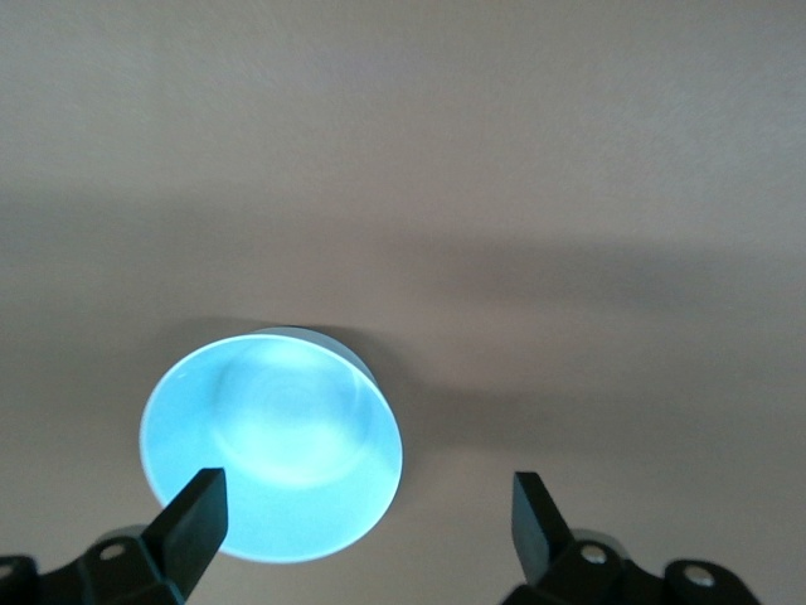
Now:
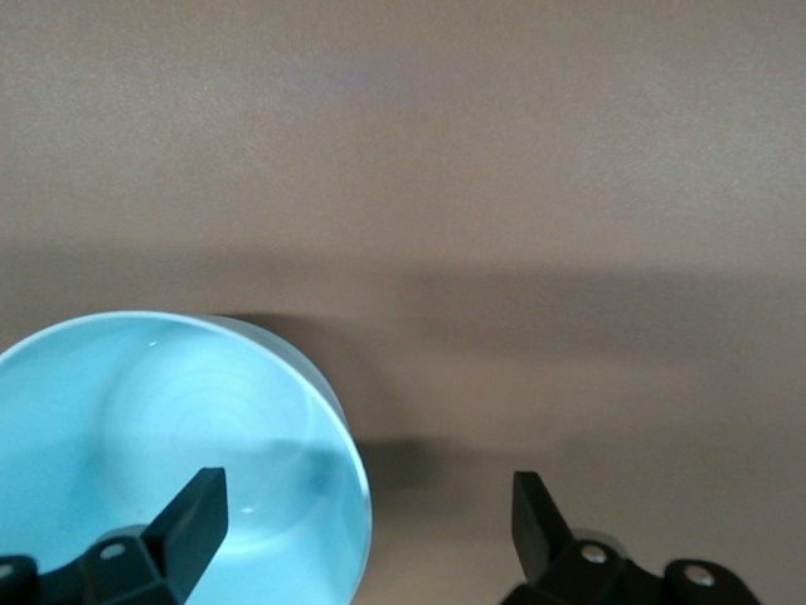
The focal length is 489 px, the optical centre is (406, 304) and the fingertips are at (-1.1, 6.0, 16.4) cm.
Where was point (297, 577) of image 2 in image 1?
[351, 495]
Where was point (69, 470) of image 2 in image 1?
[200, 424]
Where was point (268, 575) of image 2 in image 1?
[329, 496]
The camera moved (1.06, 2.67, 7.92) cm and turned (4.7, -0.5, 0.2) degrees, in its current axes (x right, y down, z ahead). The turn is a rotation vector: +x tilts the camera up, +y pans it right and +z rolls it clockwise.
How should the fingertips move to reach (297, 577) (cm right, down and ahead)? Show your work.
Match in image 1: (351, 495)
Lens distortion: small
Corrected for the turn = (351, 495) rotated by (-4.7, 0.5, -0.2) degrees = (354, 543)
Disparity in x = 354 − 297 = 57 px
Pixels from centre = 354 − 406 = -52 px
Depth = (focal length × move right − pixels from centre × move ahead) ÷ disparity = (489 × 1.06 − (-52) × 7.92) ÷ 57 = (518.34 − (-411.84)) ÷ 57 = 930.18 ÷ 57 = 16.3 cm
Right of the camera = (x − centre x) × depth ÷ focal length = (297 − 406) × 16.3 ÷ 489 = -3.6 cm
Down from the camera = (y − centre y) × depth ÷ focal length = (577 − 304) × 16.3 ÷ 489 = 9.1 cm
From the fingertips = (right, down, depth) − fingertips = (-3.6, 9.1, 16.3) − (-1.1, 6.0, 16.4) = (-2.5, 3.1, -0.1) cm
Between the fingers? no
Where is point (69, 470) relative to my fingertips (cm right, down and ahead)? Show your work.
Match in image 1: (200, 424)
Lens distortion: small
Corrected for the turn = (200, 424) rotated by (-4.7, 0.5, -0.2) degrees = (201, 468)
Disparity in x = 201 − 69 = 132 px
Pixels from centre = 201 − 406 = -205 px
Depth = (focal length × move right − pixels from centre × move ahead) ÷ disparity = (489 × 1.06 − (-205) × 7.92) ÷ 132 = (518.34 − (-1623.6)) ÷ 132 = 2141.94 ÷ 132 = 16.2 cm
Right of the camera ≈ -11.3 cm
Down from the camera ≈ 5.6 cm
From the fingertips = (right, down, depth) − fingertips = (-11.3, 5.6, 16.2) − (-1.1, 6.0, 16.4) = (-10.2, -0.4, -0.2) cm
Between the fingers? no
